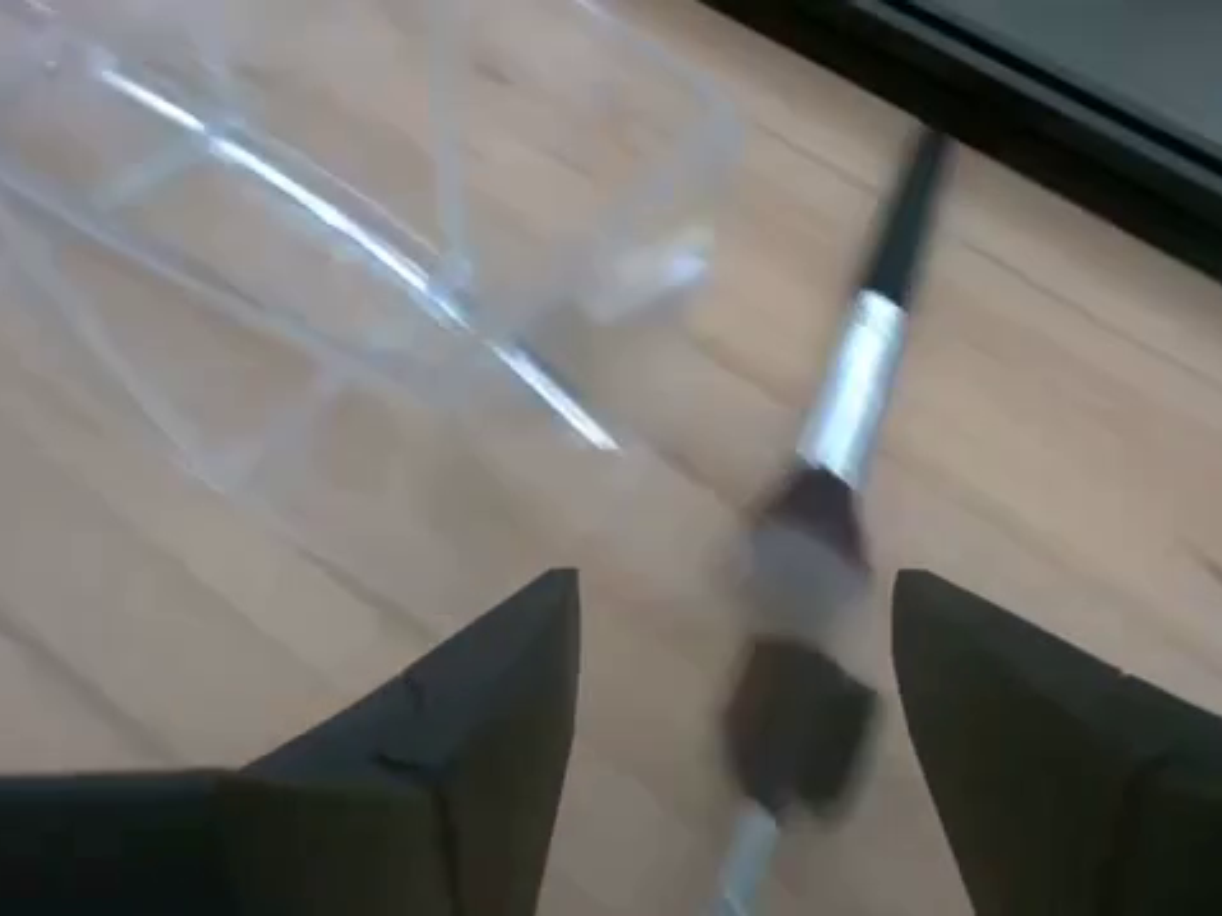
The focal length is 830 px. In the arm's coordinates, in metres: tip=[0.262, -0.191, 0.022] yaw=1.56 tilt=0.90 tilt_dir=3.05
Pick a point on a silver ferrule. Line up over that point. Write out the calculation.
Silver ferrule: pixel (853, 404)
Spot straight below the gripper: (702, 695)
Offset right in the image ≈ 0.033 m
Offset up in the image ≈ 0.061 m
Image right, in the arm's axes = (cos(yaw), sin(yaw)) = (cos(1.56), sin(1.56)) = (0.011, 1.000)
Image up, in the arm's axes = (-sin(yaw), cos(yaw)) = (-1.000, 0.011)
Move = offset right · image right + offset up · image up = 0.033 · (0.011, 1.000) + 0.061 · (-1.000, 0.011) = (-0.061, 0.034) m
Target = tip + move = (0.262, -0.191) + (-0.061, 0.034) = (0.201, -0.157) m
Length of the move = √((-0.061)² + 0.034²) = 0.070 m
Already lined up (within 0.02 m)? 0.070 ≥ 0.02, so no
